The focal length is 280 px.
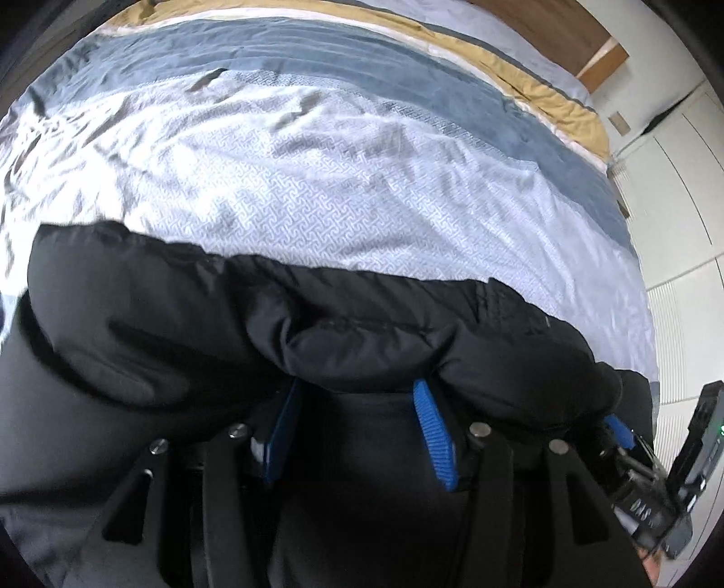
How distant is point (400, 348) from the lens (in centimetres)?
11.1

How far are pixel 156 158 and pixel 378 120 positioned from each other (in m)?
0.233

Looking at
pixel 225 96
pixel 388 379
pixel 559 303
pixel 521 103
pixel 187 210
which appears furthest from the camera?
pixel 521 103

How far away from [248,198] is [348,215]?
0.265 feet

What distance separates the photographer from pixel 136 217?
0.159m

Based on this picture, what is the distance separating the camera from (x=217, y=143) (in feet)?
0.647

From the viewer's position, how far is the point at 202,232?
17.3 centimetres

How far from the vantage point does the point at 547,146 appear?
1.375 feet

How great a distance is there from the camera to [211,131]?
0.199 meters

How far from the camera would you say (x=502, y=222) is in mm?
271

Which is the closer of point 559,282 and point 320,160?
point 320,160

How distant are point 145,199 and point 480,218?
0.319m

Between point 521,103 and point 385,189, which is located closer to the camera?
point 385,189

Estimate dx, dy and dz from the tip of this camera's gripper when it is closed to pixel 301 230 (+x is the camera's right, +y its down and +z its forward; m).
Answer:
(-0.042, -0.089, 0.066)

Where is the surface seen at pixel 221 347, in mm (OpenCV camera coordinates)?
(-61, 19, 111)

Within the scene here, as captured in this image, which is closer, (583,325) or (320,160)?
(320,160)

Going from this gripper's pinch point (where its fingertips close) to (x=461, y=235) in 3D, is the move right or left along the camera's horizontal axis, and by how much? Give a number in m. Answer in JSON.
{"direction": "right", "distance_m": 0.098}

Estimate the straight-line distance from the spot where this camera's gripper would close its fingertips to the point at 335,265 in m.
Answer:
0.095

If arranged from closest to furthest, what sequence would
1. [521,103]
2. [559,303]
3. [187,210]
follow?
[187,210]
[559,303]
[521,103]

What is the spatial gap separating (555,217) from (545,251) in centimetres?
8.9

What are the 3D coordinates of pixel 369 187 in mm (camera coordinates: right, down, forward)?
(10, -103, 227)

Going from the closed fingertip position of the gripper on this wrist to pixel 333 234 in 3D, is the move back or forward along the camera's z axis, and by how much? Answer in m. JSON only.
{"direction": "forward", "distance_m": 0.073}

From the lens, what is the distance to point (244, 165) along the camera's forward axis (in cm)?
19.8

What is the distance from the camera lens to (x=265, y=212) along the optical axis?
19.2 cm

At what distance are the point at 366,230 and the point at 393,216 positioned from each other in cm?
3.1

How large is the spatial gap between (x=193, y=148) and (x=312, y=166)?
0.380 feet

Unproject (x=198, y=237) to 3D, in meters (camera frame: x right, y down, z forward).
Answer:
(-0.115, -0.049, 0.172)
